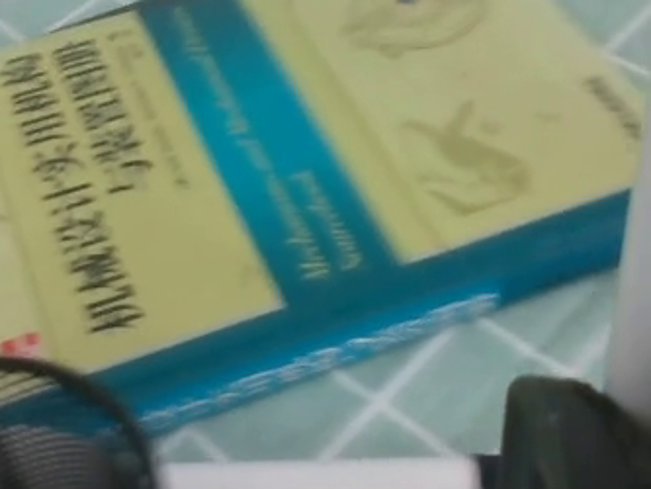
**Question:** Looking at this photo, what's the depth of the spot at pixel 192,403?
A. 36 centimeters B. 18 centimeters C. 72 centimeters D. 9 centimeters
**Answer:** A.

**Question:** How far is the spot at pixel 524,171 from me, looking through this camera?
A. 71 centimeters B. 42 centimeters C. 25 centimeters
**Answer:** B.

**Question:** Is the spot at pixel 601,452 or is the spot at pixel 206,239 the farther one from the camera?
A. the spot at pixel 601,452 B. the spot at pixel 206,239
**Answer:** B.

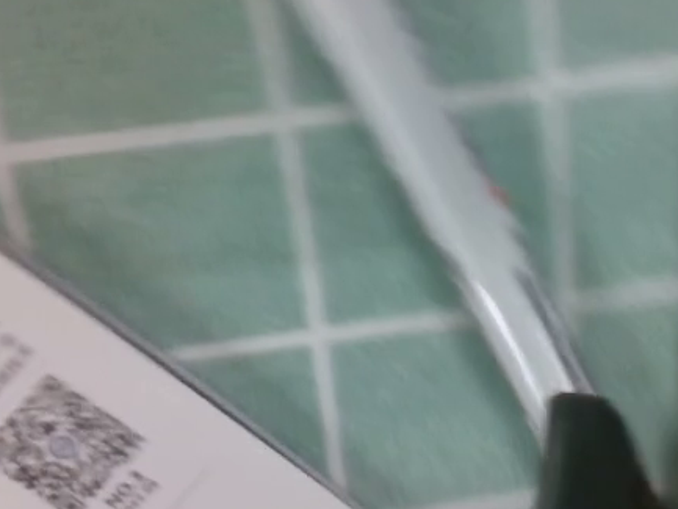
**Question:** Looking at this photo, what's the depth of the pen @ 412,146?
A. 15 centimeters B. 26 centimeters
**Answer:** A.

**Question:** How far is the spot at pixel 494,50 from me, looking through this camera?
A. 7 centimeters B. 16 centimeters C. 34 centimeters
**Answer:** B.

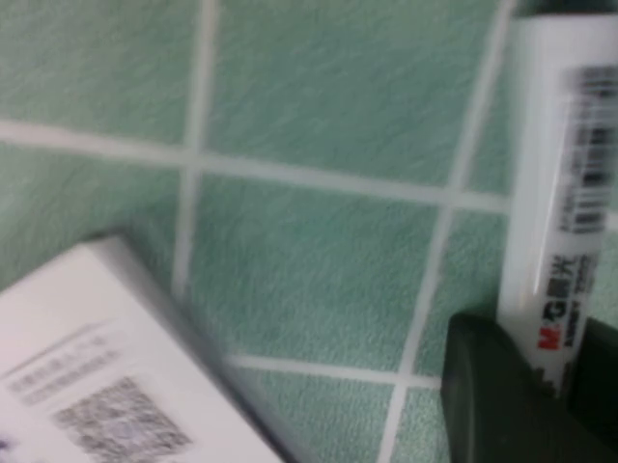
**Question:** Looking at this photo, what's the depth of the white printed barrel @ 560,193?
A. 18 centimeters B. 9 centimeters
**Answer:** B.

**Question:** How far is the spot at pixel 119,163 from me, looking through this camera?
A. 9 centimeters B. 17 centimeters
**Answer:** A.

